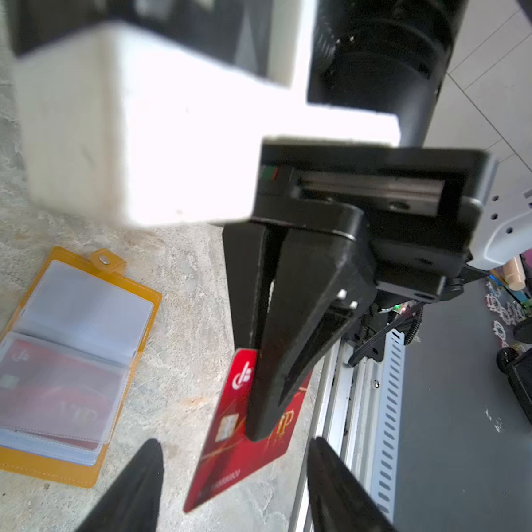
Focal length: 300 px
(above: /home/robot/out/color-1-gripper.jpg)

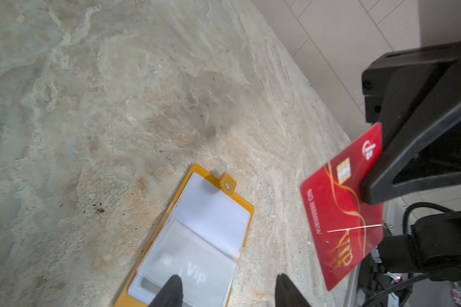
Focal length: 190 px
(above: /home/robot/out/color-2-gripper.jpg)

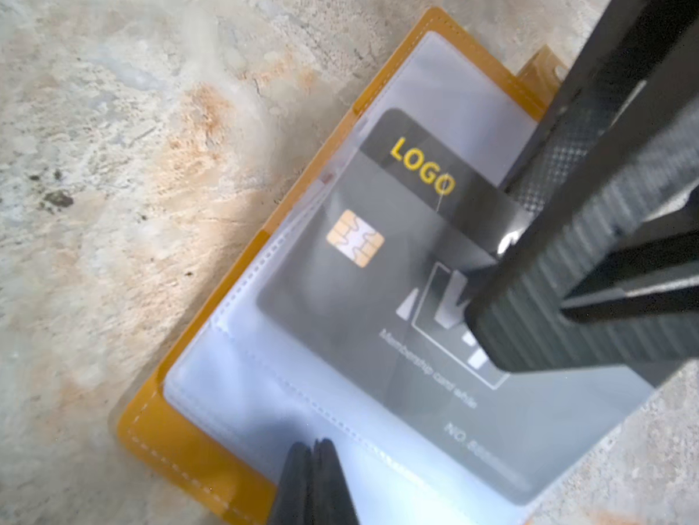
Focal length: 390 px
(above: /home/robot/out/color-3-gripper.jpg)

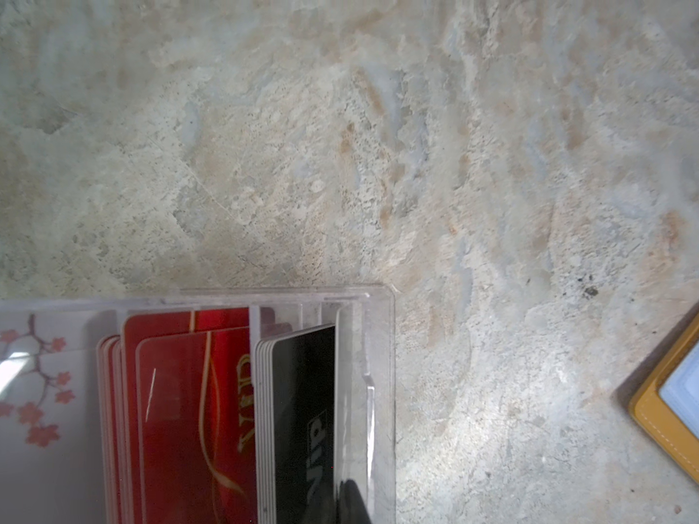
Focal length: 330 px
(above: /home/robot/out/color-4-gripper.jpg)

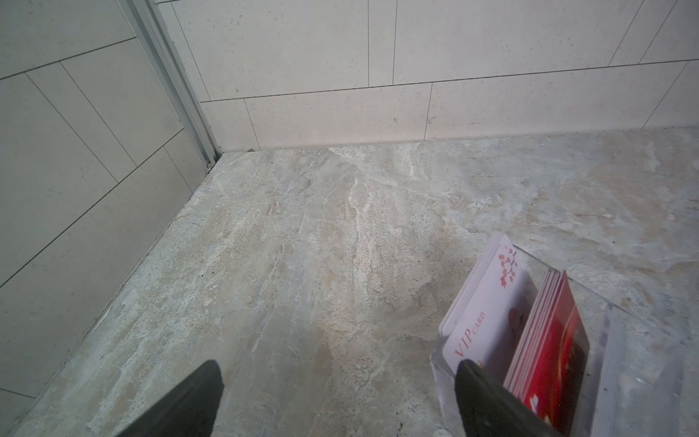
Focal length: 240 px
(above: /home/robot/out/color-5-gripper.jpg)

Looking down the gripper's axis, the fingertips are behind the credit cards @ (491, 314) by forty-four millimetres.
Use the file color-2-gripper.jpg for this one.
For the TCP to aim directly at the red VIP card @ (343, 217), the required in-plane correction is sixty-four millimetres to the right and twenty millimetres up.
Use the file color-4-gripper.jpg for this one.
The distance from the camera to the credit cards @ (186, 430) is ninety millimetres.
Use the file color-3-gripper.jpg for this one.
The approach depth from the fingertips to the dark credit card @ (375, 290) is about fifteen millimetres.
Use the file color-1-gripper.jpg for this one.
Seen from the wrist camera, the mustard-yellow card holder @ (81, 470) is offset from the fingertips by one hundred fourteen millimetres to the left.
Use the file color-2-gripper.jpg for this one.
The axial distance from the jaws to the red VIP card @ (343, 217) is twenty-two millimetres.
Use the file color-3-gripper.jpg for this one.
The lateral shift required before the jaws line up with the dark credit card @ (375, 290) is sixteen millimetres to the right.
